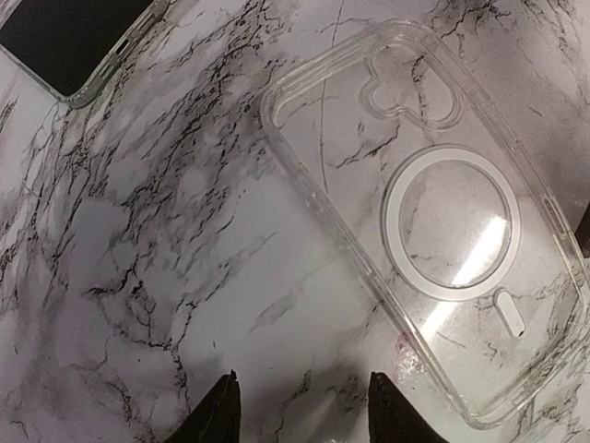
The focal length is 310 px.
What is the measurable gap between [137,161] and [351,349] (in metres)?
0.108

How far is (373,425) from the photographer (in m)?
0.082

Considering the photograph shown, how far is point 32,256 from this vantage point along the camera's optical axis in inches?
4.43

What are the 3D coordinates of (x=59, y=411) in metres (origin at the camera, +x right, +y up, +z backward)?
(-0.122, -0.093, -0.106)

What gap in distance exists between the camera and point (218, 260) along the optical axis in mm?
106

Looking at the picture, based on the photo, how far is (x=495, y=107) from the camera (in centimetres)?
10.4

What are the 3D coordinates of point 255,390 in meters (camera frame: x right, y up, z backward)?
(-0.016, -0.059, -0.102)

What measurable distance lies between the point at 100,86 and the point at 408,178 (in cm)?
14.0

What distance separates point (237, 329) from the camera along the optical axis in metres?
0.104

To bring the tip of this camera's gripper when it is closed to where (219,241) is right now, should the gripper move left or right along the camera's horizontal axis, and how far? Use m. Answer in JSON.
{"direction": "left", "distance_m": 0.029}

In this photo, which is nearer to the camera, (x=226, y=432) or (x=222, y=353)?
(x=226, y=432)

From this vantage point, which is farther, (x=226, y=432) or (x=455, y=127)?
(x=455, y=127)

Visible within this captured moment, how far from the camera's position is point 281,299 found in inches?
4.09

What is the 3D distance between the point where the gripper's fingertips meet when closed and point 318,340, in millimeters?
18

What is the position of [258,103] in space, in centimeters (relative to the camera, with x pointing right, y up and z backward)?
(-1.6, 4.7, -11.0)

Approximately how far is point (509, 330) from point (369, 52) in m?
0.123

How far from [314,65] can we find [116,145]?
0.290ft

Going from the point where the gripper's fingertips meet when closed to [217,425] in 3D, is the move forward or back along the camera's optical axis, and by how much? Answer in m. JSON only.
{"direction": "back", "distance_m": 0.025}

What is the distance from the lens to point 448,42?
10.8 cm

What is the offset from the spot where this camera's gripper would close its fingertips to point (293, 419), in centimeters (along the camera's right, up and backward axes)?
(-0.4, -1.7, -0.7)

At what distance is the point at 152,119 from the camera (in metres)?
0.113

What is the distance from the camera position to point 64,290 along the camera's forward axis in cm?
11.0

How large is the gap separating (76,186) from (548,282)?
0.672ft

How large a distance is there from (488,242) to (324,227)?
2.42 inches
